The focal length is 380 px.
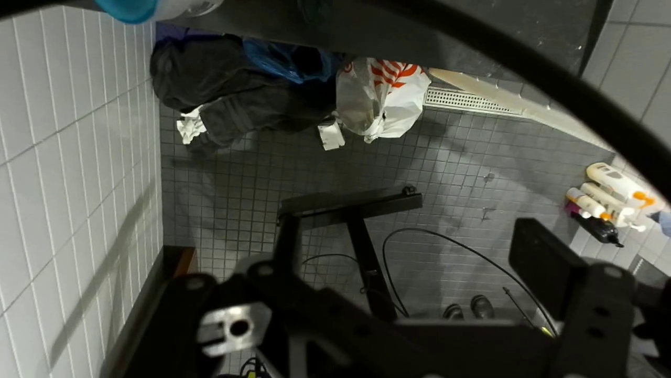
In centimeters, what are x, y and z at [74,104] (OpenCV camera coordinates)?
(-54.1, -17.5, 79.7)

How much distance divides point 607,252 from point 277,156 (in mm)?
1604

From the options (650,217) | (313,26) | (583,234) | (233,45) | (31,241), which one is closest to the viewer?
(313,26)

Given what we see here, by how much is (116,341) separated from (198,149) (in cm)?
70.5

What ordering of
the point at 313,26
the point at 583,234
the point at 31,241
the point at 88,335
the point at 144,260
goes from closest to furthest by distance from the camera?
the point at 313,26 → the point at 31,241 → the point at 88,335 → the point at 144,260 → the point at 583,234

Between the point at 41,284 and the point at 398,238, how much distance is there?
141.5 centimetres

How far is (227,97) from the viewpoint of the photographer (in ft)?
4.484

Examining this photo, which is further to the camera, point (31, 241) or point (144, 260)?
point (144, 260)

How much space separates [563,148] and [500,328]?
6.286 ft

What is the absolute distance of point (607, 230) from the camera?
1681mm

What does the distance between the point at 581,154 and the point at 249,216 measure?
1.519 meters

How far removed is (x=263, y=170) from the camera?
1593mm

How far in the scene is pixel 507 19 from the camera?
1.528 ft

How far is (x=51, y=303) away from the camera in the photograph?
77.4 cm

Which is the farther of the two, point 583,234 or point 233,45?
point 583,234

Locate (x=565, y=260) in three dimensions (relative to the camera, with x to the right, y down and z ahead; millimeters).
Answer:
(74, 23, 124)

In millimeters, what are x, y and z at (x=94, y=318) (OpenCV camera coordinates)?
(-630, 338, 1004)

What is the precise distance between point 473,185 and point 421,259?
0.454 m

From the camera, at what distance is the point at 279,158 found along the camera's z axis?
1.579 meters

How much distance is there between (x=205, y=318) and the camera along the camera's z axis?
9.4 cm

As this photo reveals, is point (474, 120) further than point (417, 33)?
Yes

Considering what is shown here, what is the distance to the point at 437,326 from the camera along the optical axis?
0.309ft

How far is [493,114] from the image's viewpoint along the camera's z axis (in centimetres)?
162.0
